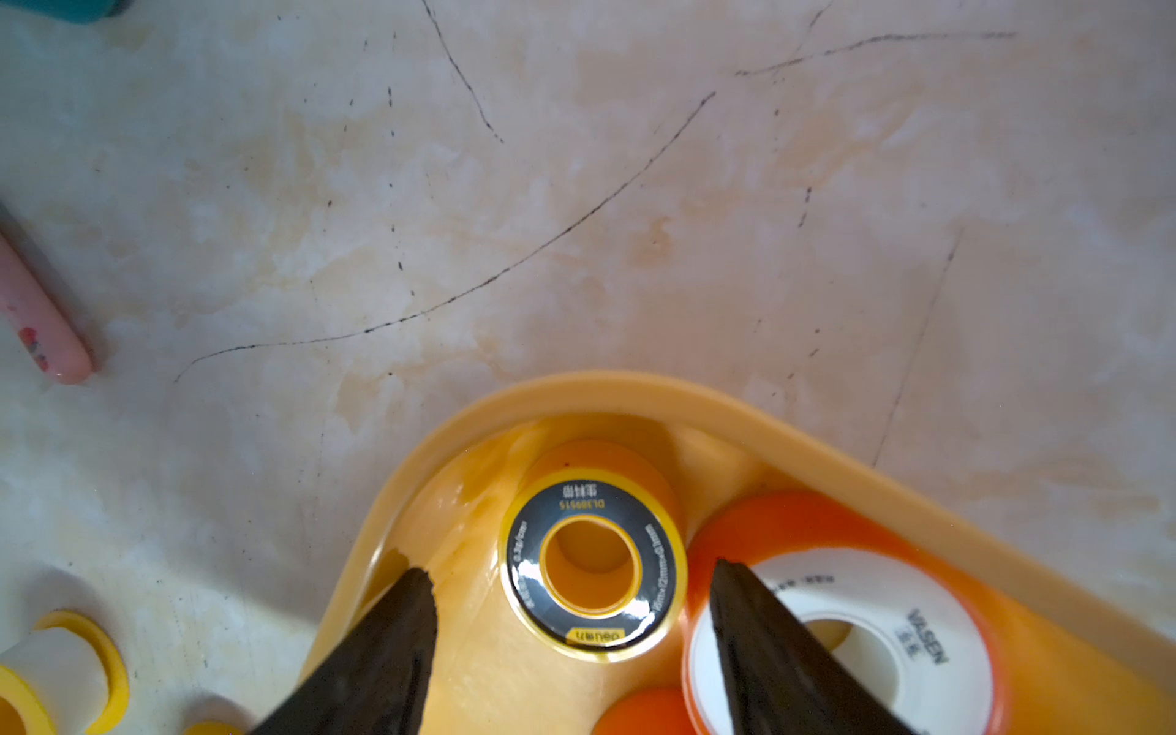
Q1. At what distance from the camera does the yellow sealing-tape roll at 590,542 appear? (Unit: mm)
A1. About 124 millimetres

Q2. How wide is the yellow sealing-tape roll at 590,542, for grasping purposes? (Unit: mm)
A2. About 52 millimetres

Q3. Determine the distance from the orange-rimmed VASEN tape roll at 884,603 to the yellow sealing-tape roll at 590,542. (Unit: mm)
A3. About 74 millimetres

